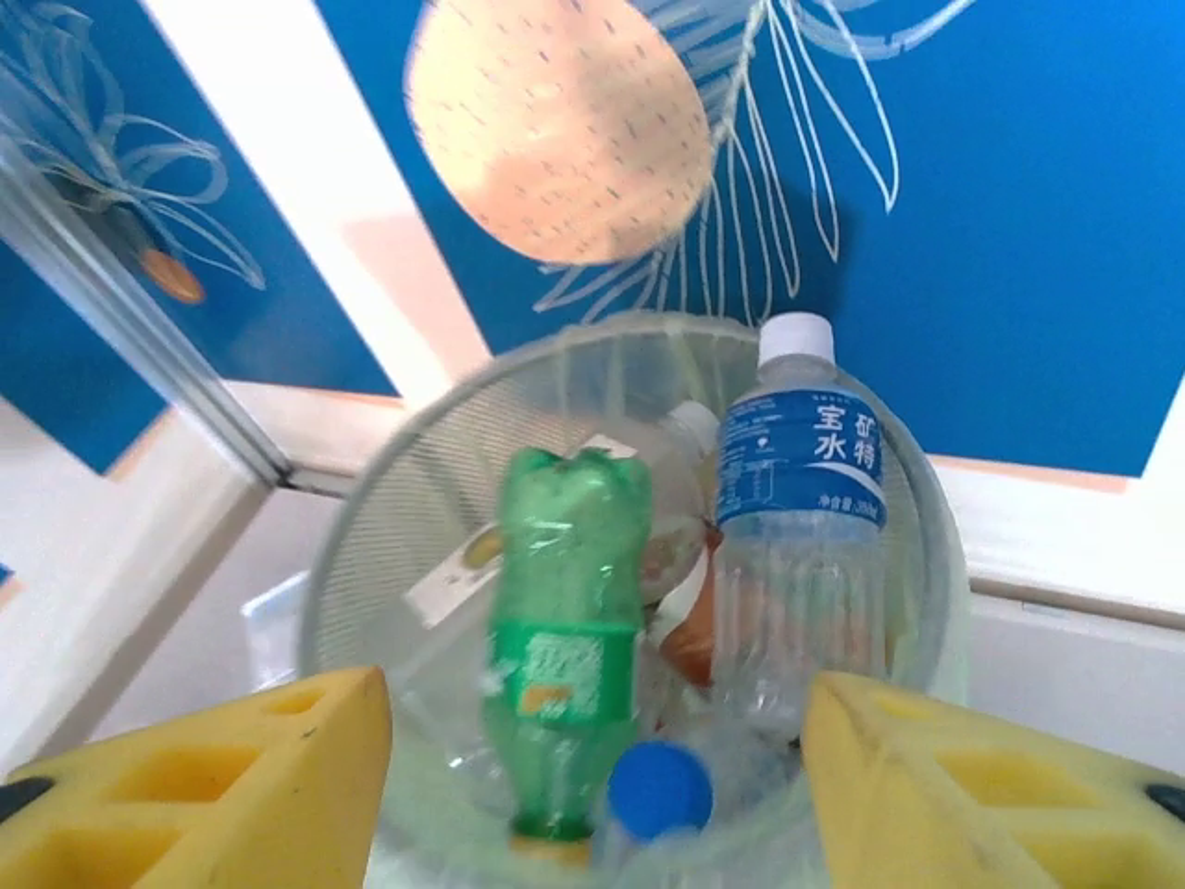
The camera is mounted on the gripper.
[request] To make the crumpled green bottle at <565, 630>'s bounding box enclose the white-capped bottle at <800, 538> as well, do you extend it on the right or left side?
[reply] right
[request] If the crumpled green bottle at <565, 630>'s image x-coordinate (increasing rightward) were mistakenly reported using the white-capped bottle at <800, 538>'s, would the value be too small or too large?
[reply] too large
